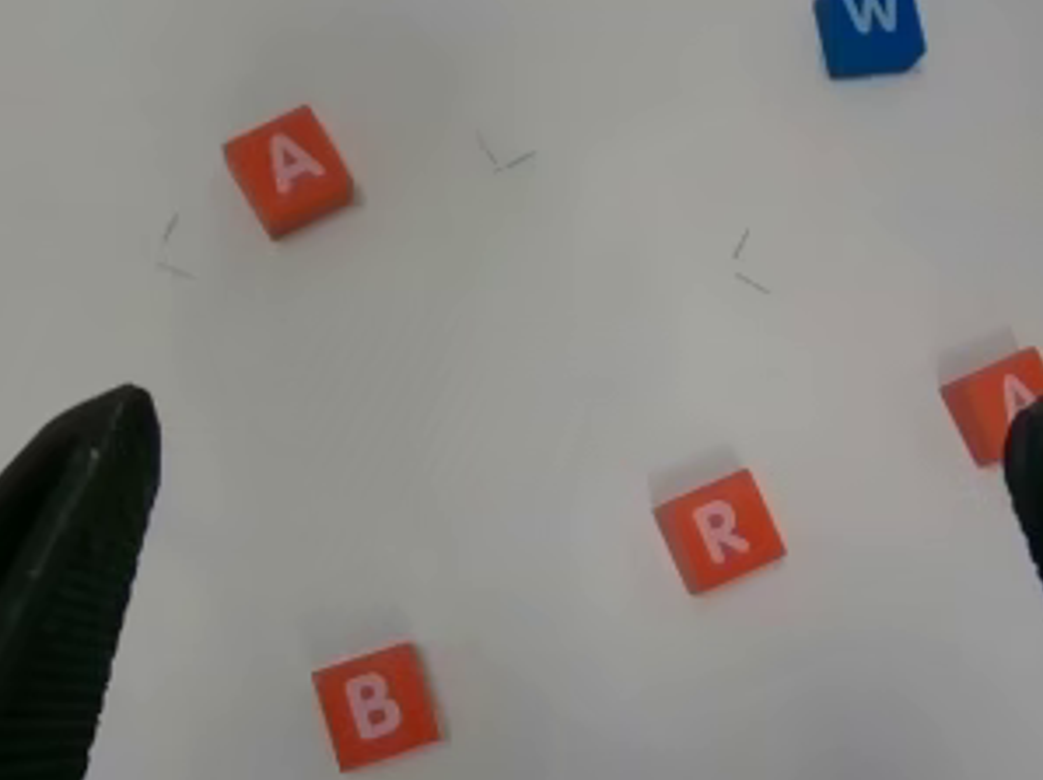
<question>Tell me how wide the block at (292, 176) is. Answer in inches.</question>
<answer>1.2 inches.</answer>
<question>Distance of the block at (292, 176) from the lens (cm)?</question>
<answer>34.3 centimeters.</answer>
